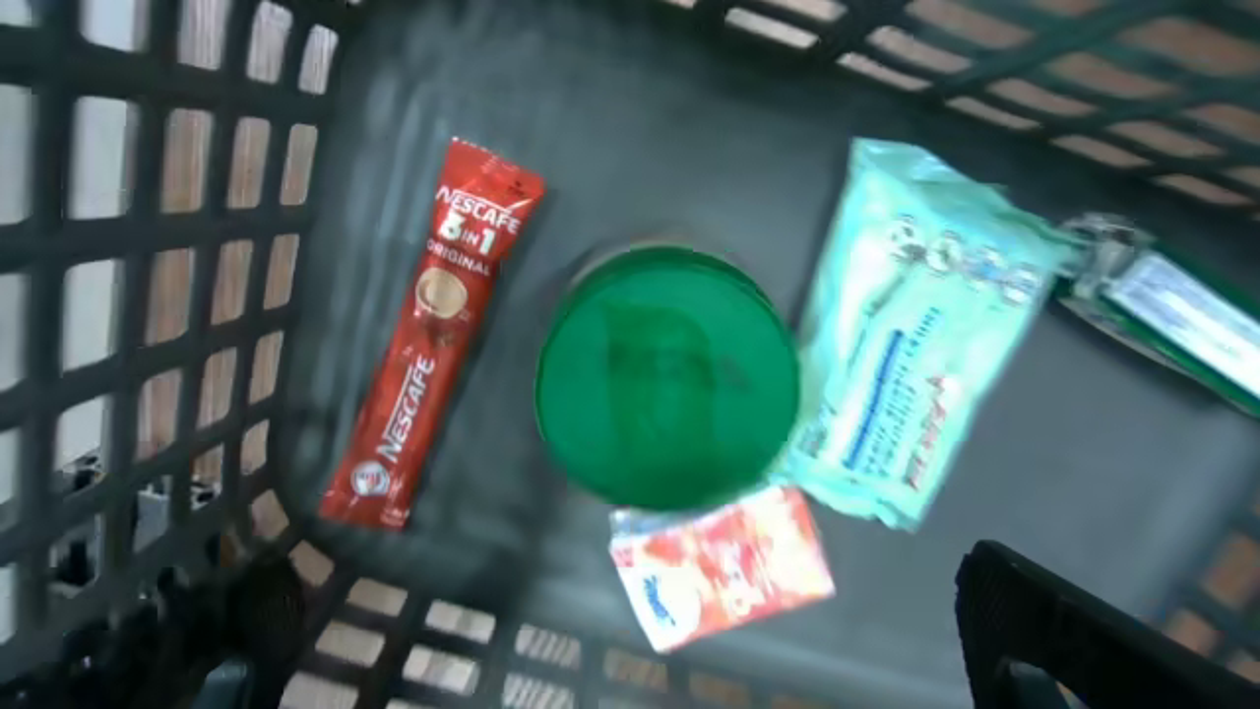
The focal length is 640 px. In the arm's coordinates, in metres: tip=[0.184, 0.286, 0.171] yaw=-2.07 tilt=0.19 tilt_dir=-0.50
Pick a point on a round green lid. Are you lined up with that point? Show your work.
Round green lid: at (668, 375)
Going straight down, the gripper lands at: (628, 408)
Error right in the image ~ 0.010 m
Error up in the image ~ 0.009 m
Image right, in the arm's axes = (cos(yaw), sin(yaw)) = (cos(-2.07), sin(-2.07)) = (-0.479, -0.878)
Image up, in the arm's axes = (-sin(yaw), cos(yaw)) = (0.878, -0.479)
Move = error right * image right + error up * image up = 0.010 * (-0.479, -0.878) + 0.009 * (0.878, -0.479) = (0.003, -0.013) m
Goal = tip + move = (0.184, 0.286) + (0.003, -0.013) = (0.187, 0.273) m
Distance to move = sqrt(0.003**2 + (-0.013)**2) = 0.013 m
Lined up (within 0.02 m)? 0.013 < 0.02, so yes
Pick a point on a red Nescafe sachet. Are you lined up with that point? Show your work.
Red Nescafe sachet: at (430, 323)
Going straight down, the gripper lands at: (628, 408)
Error right in the image ~ -0.074 m
Error up in the image ~ 0.005 m
Image right, in the arm's axes = (cos(yaw), sin(yaw)) = (cos(-2.07), sin(-2.07)) = (-0.479, -0.878)
Image up, in the arm's axes = (-sin(yaw), cos(yaw)) = (0.878, -0.479)
Move = error right * image right + error up * image up = -0.074 * (-0.479, -0.878) + 0.005 * (0.878, -0.479) = (0.040, 0.063) m
Goal = tip + move = (0.184, 0.286) + (0.040, 0.063) = (0.224, 0.349) m
Distance to move = sqrt(0.040**2 + 0.063**2) = 0.075 m
Lined up (within 0.02 m)? 0.075 >= 0.02, so no
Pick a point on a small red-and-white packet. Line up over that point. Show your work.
Small red-and-white packet: at (719, 568)
Going straight down, the gripper lands at: (628, 408)
Error right in the image ~ 0.036 m
Error up in the image ~ -0.090 m
Image right, in the arm's axes = (cos(yaw), sin(yaw)) = (cos(-2.07), sin(-2.07)) = (-0.479, -0.878)
Image up, in the arm's axes = (-sin(yaw), cos(yaw)) = (0.878, -0.479)
Move = error right * image right + error up * image up = 0.036 * (-0.479, -0.878) + (-0.090) * (0.878, -0.479) = (-0.096, 0.012) m
Goal = tip + move = (0.184, 0.286) + (-0.096, 0.012) = (0.088, 0.298) m
Distance to move = sqrt((-0.096)**2 + 0.012**2) = 0.097 m
Already lined up (within 0.02 m)? 0.097 >= 0.02, so no
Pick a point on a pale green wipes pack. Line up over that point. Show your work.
Pale green wipes pack: at (912, 353)
Going straight down, the gripper lands at: (628, 408)
Error right in the image ~ 0.101 m
Error up in the image ~ -0.001 m
Image right, in the arm's axes = (cos(yaw), sin(yaw)) = (cos(-2.07), sin(-2.07)) = (-0.479, -0.878)
Image up, in the arm's axes = (-sin(yaw), cos(yaw)) = (0.878, -0.479)
Move = error right * image right + error up * image up = 0.101 * (-0.479, -0.878) + (-0.001) * (0.878, -0.479) = (-0.049, -0.088) m
Goal = tip + move = (0.184, 0.286) + (-0.049, -0.088) = (0.135, 0.198) m
Distance to move = sqrt((-0.049)**2 + (-0.088)**2) = 0.101 m
Already lined up (within 0.02 m)? 0.101 >= 0.02, so no
